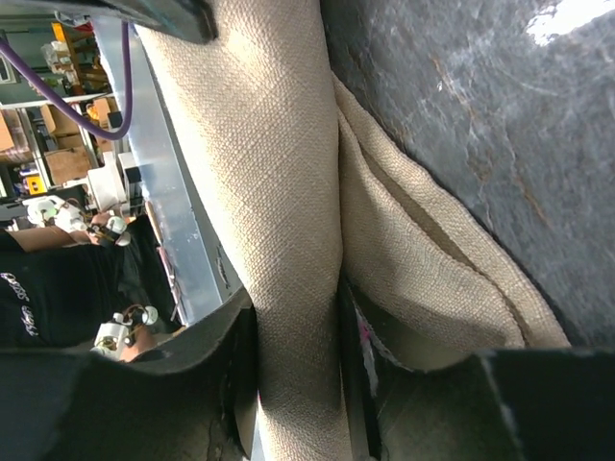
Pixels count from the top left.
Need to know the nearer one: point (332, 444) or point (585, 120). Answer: Point (585, 120)
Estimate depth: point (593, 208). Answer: Around 0.066 meters
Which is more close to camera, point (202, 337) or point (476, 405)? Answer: Point (476, 405)
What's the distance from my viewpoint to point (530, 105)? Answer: Around 0.070 meters
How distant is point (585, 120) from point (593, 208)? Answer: Around 0.016 meters
